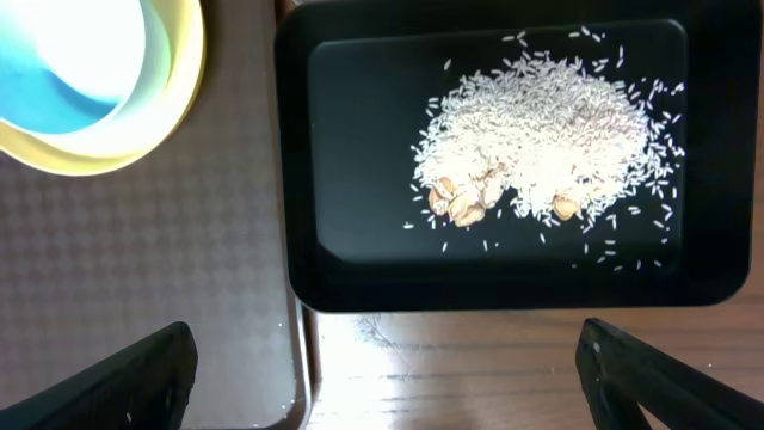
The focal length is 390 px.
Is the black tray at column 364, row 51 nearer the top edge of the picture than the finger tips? yes
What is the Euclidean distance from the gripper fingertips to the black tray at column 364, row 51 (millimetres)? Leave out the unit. 221
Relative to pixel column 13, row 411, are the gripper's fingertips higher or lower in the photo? higher
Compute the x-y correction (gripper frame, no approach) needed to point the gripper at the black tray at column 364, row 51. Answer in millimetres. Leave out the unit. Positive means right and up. (-11, 62)
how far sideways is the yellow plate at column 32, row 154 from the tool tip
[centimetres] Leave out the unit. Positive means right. -24.4
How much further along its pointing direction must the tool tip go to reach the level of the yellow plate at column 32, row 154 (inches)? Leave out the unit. 7.4
